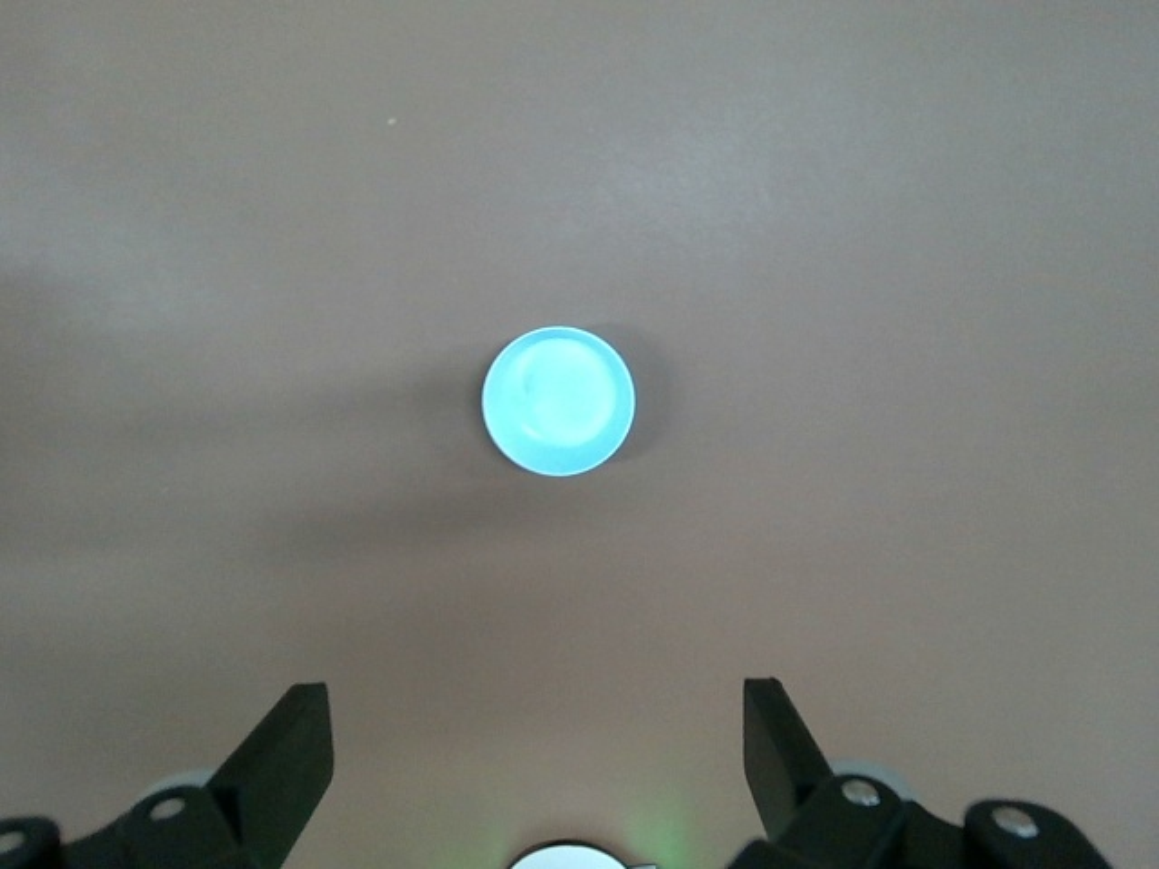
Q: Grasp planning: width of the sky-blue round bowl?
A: 12.2 cm
